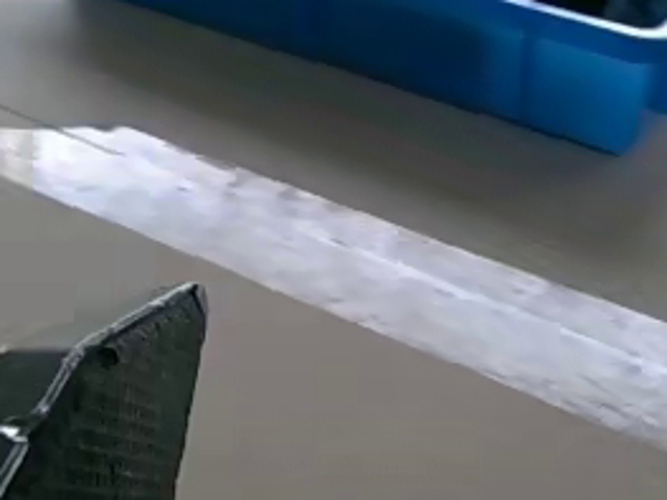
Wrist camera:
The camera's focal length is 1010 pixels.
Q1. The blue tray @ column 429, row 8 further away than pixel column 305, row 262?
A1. Yes.

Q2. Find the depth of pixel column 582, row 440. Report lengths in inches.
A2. 10.5 in.

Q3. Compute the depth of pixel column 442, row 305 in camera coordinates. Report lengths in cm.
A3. 32.1 cm.

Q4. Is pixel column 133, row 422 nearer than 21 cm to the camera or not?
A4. Yes.

